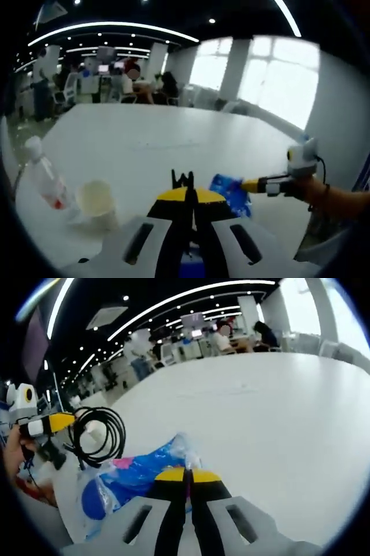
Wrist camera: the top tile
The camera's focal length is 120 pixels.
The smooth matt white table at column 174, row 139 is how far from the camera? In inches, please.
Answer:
Approximately 20.7 in.
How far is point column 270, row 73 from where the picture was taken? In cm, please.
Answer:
I'd estimate 194.8 cm.
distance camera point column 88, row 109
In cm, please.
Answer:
58.8 cm from the camera.
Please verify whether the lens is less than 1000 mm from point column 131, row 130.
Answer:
yes
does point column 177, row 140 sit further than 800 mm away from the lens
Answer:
no
